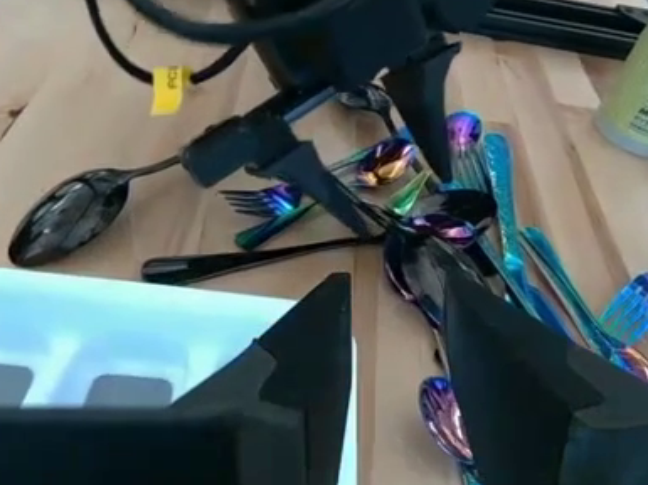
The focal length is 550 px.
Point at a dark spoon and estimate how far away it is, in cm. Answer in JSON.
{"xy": [73, 214], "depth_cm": 28.1}
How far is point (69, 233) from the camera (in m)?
0.28
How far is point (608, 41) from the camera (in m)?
0.53
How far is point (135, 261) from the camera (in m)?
0.29
